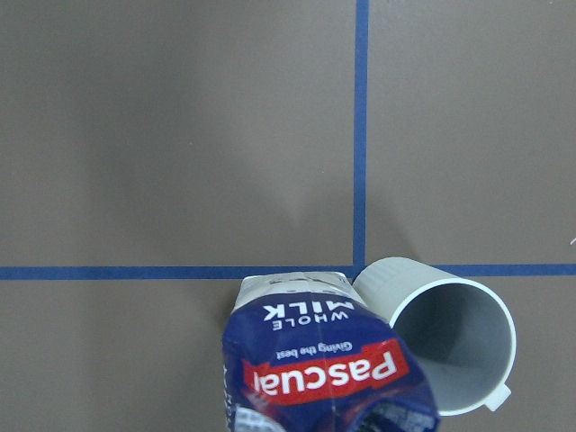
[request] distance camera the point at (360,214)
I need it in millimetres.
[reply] I'd estimate 336 millimetres.
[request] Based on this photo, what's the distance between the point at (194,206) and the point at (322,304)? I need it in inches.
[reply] Roughly 6 inches in a straight line.
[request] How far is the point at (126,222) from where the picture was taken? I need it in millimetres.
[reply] I'd say 317 millimetres.
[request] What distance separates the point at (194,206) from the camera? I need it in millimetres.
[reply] The point at (194,206) sits about 321 millimetres away.
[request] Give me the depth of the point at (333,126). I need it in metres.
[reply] About 0.33 metres.
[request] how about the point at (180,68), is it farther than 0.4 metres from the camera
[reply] No
